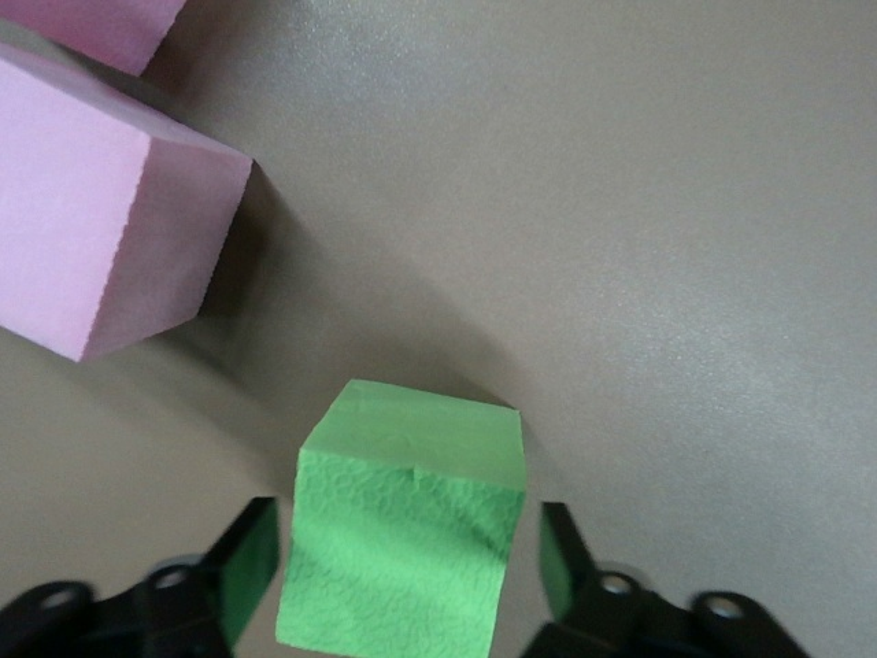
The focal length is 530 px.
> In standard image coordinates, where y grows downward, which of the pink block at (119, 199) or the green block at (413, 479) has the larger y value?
the green block
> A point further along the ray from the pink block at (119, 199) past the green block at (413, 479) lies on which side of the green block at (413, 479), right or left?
right
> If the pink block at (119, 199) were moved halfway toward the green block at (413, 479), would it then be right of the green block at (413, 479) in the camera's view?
no
